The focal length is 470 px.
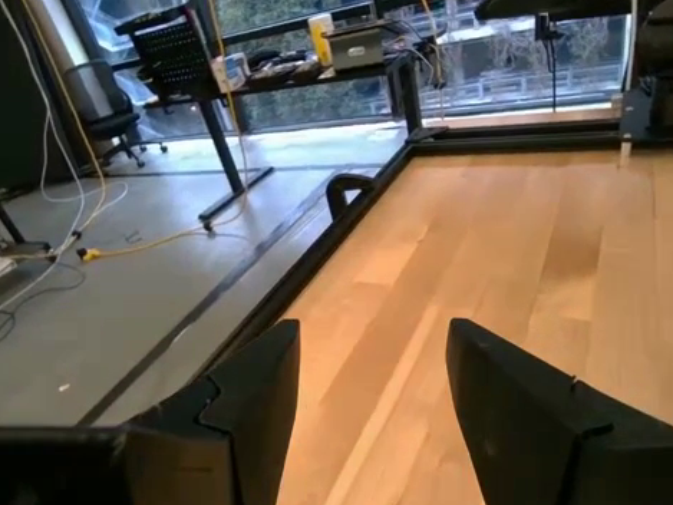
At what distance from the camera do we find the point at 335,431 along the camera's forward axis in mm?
366

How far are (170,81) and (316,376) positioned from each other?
248.0 cm

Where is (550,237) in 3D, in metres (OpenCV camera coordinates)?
(0.233, -0.016, 0.505)

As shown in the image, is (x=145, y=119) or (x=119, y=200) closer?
(x=119, y=200)

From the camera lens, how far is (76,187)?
433.9 cm

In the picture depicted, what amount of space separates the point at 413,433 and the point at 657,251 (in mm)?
303

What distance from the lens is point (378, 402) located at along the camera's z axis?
1.241ft

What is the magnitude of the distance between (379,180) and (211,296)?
170.8 cm

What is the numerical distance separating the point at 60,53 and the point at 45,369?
3.219 m

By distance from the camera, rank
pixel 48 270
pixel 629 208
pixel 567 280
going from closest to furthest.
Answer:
pixel 567 280, pixel 629 208, pixel 48 270

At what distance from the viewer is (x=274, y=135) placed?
4236 millimetres

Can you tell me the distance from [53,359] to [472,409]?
2.459 meters

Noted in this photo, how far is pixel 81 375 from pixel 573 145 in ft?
6.690

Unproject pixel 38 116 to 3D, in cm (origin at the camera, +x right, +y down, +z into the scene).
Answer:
(-243.3, -110.5, 375.2)

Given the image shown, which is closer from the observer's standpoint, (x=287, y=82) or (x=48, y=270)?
(x=287, y=82)

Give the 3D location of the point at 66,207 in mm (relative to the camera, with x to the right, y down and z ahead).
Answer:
(-2292, -383, 3913)

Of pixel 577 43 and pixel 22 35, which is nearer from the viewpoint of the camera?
pixel 577 43

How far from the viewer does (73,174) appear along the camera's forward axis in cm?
389.9

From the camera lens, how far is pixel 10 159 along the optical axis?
3.664 m

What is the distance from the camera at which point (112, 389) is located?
1826mm

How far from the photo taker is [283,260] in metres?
2.379

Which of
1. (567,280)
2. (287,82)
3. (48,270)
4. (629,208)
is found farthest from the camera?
(48,270)

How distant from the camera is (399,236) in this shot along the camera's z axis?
0.585 meters
